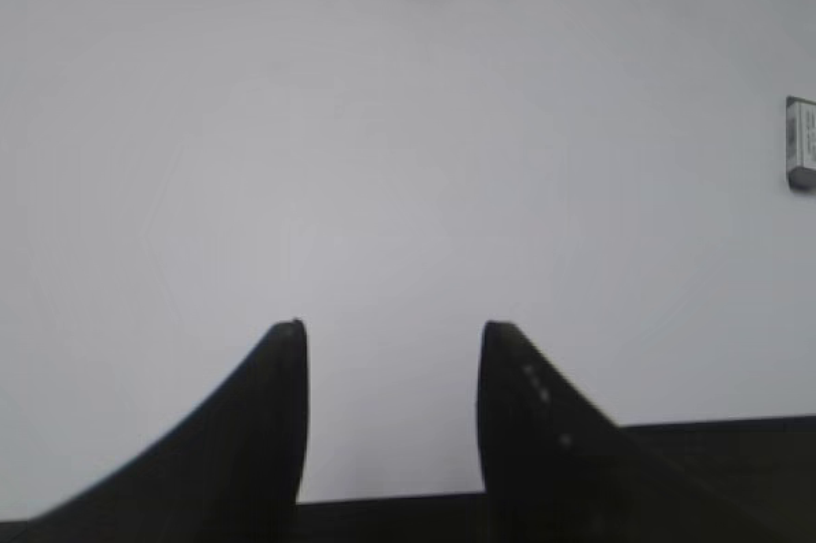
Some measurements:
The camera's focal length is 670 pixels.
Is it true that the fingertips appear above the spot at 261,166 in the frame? no
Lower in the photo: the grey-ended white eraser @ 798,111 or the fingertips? the fingertips
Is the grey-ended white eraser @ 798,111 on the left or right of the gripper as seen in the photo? right
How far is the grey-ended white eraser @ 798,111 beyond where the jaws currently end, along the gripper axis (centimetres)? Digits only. 27.8
